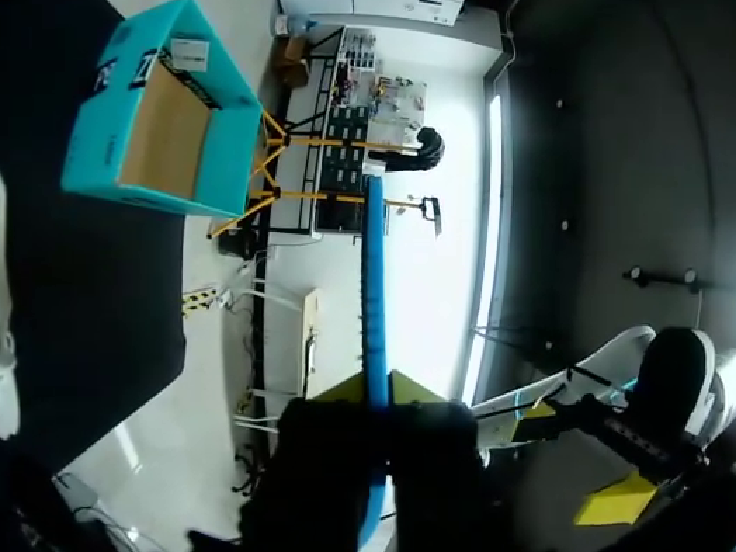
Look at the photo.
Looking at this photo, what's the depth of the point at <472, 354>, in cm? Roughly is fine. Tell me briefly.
The depth of the point at <472, 354> is 289 cm.

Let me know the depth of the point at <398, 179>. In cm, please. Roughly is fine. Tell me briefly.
Seen from the camera, the point at <398, 179> lies at a depth of 296 cm.

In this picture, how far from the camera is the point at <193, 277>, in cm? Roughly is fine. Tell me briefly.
The range from the camera to the point at <193, 277> is 186 cm.

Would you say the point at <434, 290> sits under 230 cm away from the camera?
no

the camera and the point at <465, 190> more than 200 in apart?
no

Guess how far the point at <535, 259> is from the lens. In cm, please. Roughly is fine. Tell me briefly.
Seen from the camera, the point at <535, 259> lies at a depth of 293 cm.

